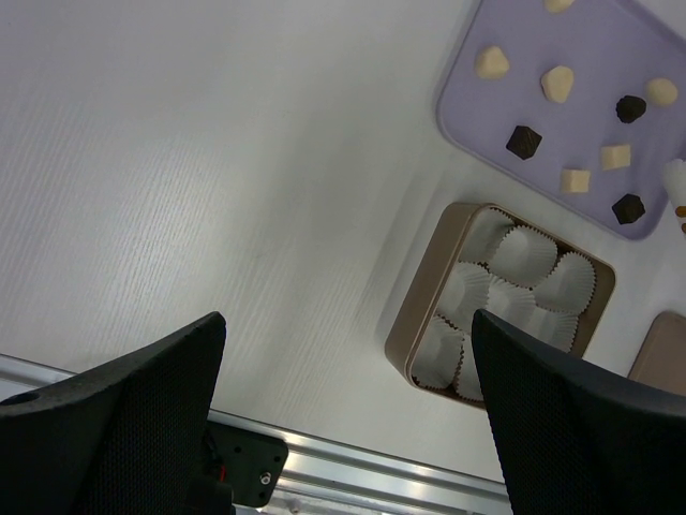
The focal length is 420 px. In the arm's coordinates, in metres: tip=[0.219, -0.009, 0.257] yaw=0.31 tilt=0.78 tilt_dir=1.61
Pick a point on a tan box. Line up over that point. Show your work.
Tan box: pixel (442, 254)
Spot straight below the gripper: (276, 243)
Gap right in the image ~ 0.151 m
Gap up in the image ~ -0.012 m
Image right, in the arm's axes = (cos(yaw), sin(yaw)) = (cos(0.31), sin(0.31)) = (0.952, 0.305)
Image up, in the arm's axes = (-sin(yaw), cos(yaw)) = (-0.305, 0.952)
Move = gap right * image right + gap up * image up = 0.151 * (0.952, 0.305) + (-0.012) * (-0.305, 0.952) = (0.147, 0.035) m
Target = tip + move = (0.219, -0.009) + (0.147, 0.035) = (0.366, 0.026) m
Distance to move = sqrt(0.147**2 + 0.035**2) = 0.151 m
Lined up already (within 0.02 m)? 0.151 >= 0.02, so no
